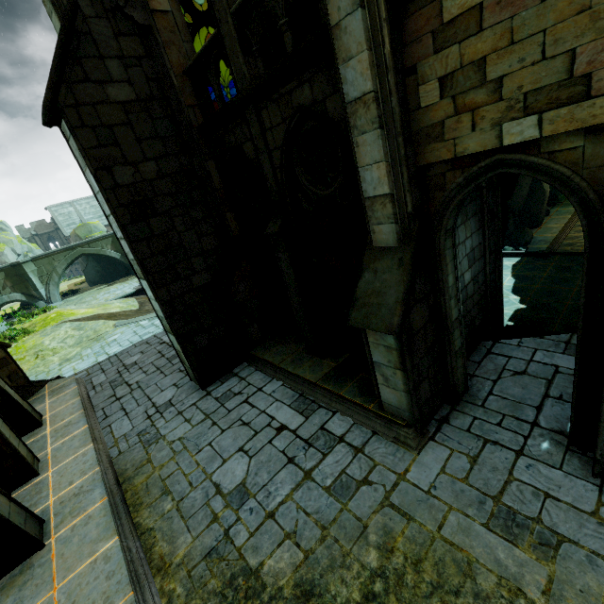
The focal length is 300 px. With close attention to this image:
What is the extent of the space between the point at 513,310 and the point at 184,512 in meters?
13.5

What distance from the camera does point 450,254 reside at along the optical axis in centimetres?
504

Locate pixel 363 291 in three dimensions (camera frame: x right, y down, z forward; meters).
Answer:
(1.04, -0.18, 5.08)

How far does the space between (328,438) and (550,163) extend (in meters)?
5.63

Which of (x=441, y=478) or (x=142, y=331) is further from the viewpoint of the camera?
(x=142, y=331)

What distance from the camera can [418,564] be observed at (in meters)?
3.96

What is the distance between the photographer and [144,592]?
4.48 m

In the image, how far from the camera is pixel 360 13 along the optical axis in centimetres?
365

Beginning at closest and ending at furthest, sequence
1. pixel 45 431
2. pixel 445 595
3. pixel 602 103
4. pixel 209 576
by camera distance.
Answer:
pixel 602 103 → pixel 445 595 → pixel 209 576 → pixel 45 431

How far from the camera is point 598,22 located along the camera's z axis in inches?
108

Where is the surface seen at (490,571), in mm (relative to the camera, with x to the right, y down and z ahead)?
(2311, 3307, 3707)

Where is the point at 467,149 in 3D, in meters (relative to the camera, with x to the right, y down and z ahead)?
(2.14, -1.97, 3.91)

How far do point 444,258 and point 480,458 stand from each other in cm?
335

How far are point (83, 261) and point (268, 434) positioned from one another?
37.8m

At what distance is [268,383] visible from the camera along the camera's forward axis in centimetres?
845

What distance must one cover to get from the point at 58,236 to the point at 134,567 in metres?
71.3

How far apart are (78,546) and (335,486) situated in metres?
4.55

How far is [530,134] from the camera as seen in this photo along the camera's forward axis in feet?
11.2

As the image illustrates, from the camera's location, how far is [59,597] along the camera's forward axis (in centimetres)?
454

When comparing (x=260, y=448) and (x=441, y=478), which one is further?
(x=260, y=448)

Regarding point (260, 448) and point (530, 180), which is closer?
point (260, 448)

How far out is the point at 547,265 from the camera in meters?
15.1

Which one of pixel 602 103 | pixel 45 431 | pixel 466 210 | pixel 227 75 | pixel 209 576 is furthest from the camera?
pixel 227 75
